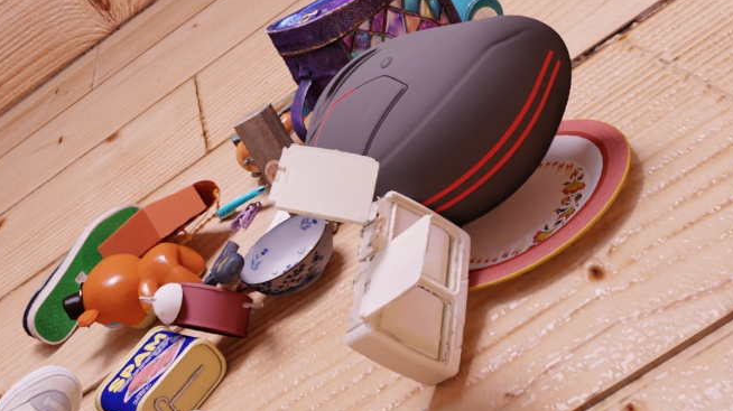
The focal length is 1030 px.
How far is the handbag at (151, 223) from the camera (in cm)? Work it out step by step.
Opposite edges: (102, 256), (214, 182)
Real size ≈ 17.4 cm
Apparent size = √((214 − 102)² + (256 − 182)²) = 134 px
Distance from the camera = focal length × real size ÷ apparent size = 1030 × 17.4 ÷ 134 = 133.7 cm
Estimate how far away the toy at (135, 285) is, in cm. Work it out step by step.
Opposite edges: (80, 327), (185, 245)
Real size ≈ 16.1 cm
Apparent size = √((185 − 80)² + (327 − 245)²) = 133 px
Distance from the camera = focal length × real size ÷ apparent size = 1030 × 16.1 ÷ 133 = 124.7 cm
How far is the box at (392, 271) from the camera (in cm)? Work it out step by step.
Opposite edges: (309, 146), (435, 384)
Real size ≈ 20.5 cm
Apparent size = √((435 − 309)² + (384 − 146)²) = 269 px
Distance from the camera = focal length × real size ÷ apparent size = 1030 × 20.5 ÷ 269 = 78.5 cm
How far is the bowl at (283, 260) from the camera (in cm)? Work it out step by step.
Opposite edges: (243, 256), (331, 256)
Real size ≈ 9.3 cm
Apparent size = 331 − 243 = 88 px
Distance from the camera = focal length × real size ÷ apparent size = 1030 × 9.3 ÷ 88 = 108.9 cm
